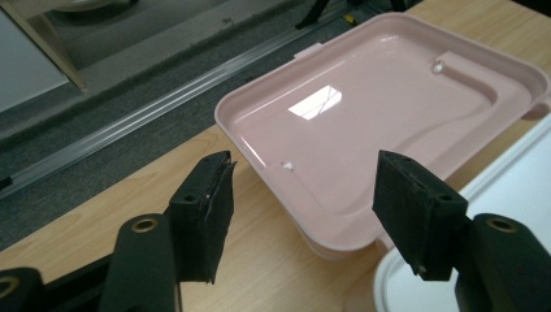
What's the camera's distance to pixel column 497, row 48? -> 39.0 cm.
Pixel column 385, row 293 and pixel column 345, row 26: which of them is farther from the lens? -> Pixel column 345, row 26.
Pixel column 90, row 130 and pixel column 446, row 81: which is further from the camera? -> Pixel column 90, row 130.
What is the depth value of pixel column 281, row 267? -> 25.9 cm.
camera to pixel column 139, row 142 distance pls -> 107.0 cm.
